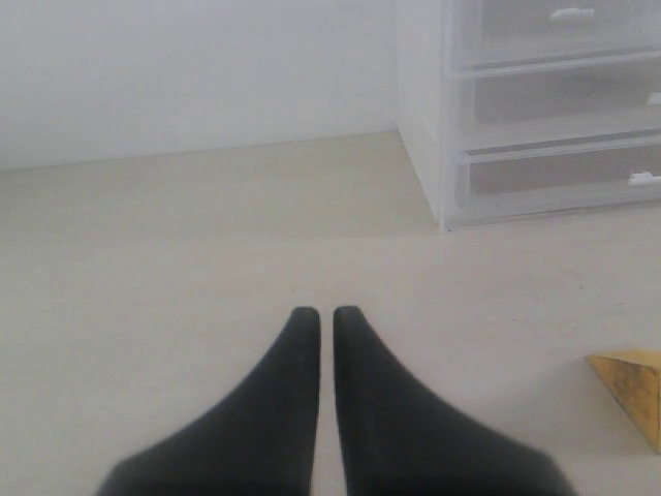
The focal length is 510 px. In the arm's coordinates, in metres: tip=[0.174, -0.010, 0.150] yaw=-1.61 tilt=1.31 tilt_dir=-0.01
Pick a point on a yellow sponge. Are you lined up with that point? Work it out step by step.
Yellow sponge: pixel (632, 388)
Spot straight below the gripper: below the picture
Offset right in the picture ≈ 0.158 m
Offset up in the picture ≈ 0.103 m
Picture right, in the arm's axes = (cos(yaw), sin(yaw)) = (cos(-1.61), sin(-1.61)) = (-0.039, -0.999)
Picture up, in the arm's axes = (-sin(yaw), cos(yaw)) = (0.999, -0.039)
Move = offset right · picture right + offset up · picture up = 0.158 · (-0.039, -0.999) + 0.103 · (0.999, -0.039) = (0.097, -0.162) m
Target = tip + move = (0.174, -0.010) + (0.097, -0.162) = (0.271, -0.172) m
Length of the move = √(0.097² + (-0.162)²) = 0.189 m
Lined up (within 0.02 m)? 0.189 ≥ 0.02, so no
